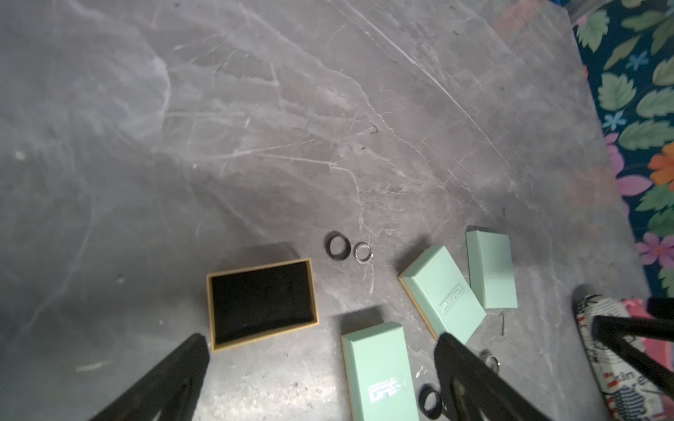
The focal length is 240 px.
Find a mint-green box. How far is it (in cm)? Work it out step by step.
Pixel: (434, 281)
Edge pixels: (420, 312), (467, 283)
Span in the image = sqrt((467 - 420)^2 + (312 - 283)^2) = 55 px
Actual span ≈ 5.4 cm
Distance = focal length * actual span / span in the image = 240 * 5.4 / 55 = 23.6 cm
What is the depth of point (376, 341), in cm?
18.9
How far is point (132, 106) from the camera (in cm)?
19.2
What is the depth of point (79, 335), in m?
0.15
